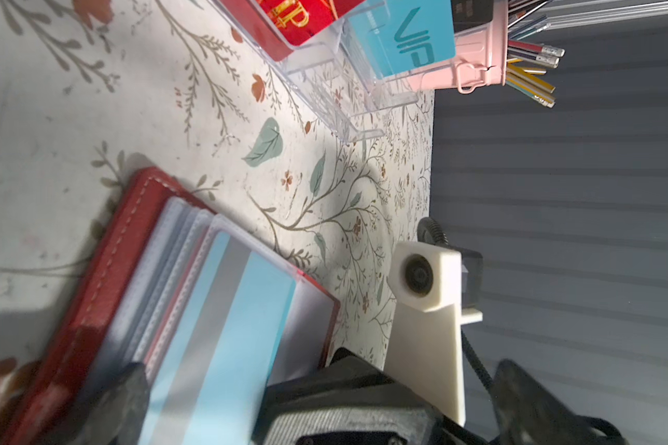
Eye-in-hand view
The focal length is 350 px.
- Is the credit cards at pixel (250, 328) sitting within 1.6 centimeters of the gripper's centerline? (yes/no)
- No.
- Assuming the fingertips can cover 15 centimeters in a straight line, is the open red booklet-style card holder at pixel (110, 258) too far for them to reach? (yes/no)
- No.
